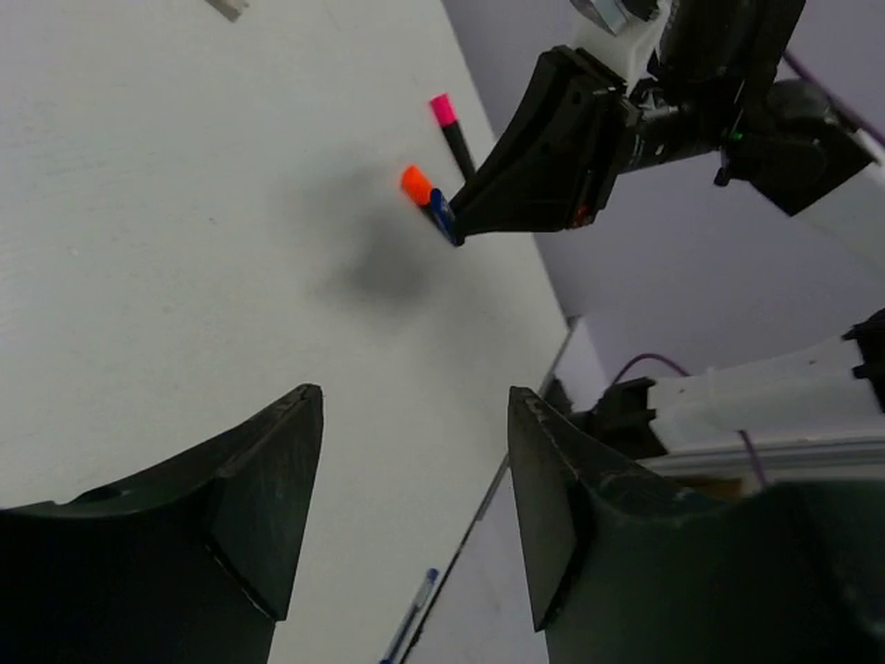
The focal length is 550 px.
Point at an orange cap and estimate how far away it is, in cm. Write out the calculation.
Location: (416, 186)
Edges: (404, 171), (429, 201)
Apparent span = sqrt((429 - 404)^2 + (201 - 171)^2) = 39 px
Physical span ≈ 3.8 cm
Depth = focal length * physical span / apparent span = 550 * 3.8 / 39 = 53.6 cm
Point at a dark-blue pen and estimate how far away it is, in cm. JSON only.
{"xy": [432, 577], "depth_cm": 45.4}
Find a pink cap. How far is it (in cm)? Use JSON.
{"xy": [440, 104], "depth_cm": 62.3}
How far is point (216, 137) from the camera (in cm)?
36.2
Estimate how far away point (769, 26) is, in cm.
31.2
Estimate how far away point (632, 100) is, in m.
0.336
